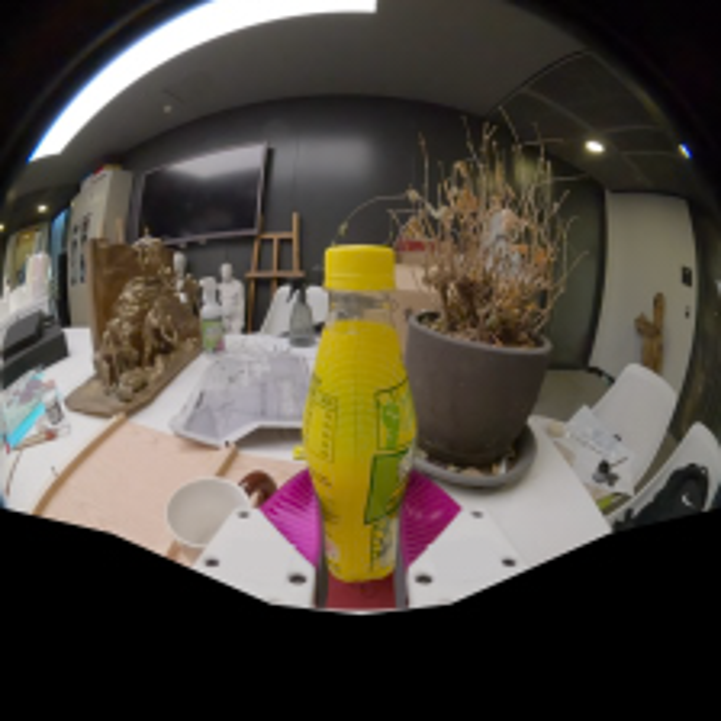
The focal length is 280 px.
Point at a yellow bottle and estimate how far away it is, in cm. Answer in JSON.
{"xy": [358, 423], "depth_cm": 10.2}
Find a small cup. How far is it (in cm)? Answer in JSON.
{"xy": [197, 513], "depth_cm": 21.2}
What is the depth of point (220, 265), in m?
2.265
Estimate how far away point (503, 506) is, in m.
0.311
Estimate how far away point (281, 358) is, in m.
0.727
